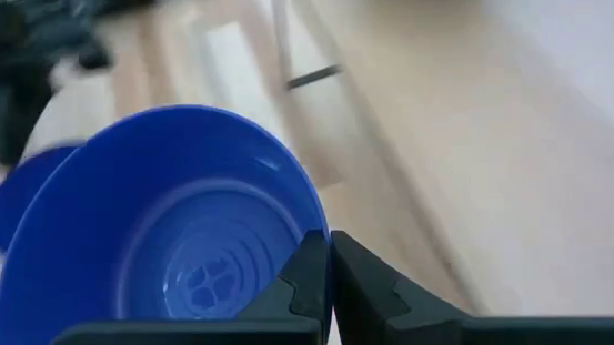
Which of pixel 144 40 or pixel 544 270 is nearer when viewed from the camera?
pixel 544 270

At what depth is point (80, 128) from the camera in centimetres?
40.0

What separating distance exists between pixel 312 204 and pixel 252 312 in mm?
55

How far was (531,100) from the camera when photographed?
192 millimetres

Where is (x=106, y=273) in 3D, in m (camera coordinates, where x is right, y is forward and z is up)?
(-0.080, 0.138, -0.040)

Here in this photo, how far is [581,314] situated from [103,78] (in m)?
0.49

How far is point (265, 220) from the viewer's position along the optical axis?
0.14 m

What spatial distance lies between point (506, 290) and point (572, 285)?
0.084 ft

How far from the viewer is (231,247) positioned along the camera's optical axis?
0.14 m

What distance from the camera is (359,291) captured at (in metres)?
0.07

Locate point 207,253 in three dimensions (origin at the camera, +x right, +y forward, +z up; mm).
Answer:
(-40, 141, -32)

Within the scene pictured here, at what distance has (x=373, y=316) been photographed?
64mm

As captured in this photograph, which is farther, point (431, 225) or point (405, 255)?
point (405, 255)

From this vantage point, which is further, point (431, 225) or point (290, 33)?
point (290, 33)

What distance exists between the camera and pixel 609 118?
18.3 centimetres

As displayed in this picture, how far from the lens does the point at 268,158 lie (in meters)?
0.13

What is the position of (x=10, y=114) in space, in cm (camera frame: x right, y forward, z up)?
(-21.2, 24.8, 4.1)

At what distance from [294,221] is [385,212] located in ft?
0.66

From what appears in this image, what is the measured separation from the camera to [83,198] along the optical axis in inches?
5.19

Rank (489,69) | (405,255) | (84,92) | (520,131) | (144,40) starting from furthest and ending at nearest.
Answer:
1. (144,40)
2. (84,92)
3. (405,255)
4. (489,69)
5. (520,131)

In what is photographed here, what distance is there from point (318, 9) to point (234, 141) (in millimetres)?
152

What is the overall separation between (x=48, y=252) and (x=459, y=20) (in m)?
0.24

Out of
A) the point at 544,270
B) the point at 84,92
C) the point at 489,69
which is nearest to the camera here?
the point at 544,270
